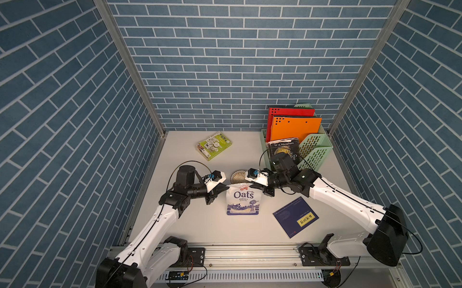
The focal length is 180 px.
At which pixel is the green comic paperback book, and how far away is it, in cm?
(209, 147), 110.7 cm
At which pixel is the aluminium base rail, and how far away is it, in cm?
(220, 258), 76.4 cm
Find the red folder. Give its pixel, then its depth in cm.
(273, 112), 93.5 cm
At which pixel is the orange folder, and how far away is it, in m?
(282, 127), 0.904 m
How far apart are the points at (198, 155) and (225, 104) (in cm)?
35.7
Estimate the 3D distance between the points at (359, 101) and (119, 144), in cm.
127.0
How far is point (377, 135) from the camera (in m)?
0.860
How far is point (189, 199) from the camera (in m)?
0.624
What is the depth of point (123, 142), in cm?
84.9
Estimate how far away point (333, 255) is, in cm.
63.4
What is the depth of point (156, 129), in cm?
121.0
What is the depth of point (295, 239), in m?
0.811
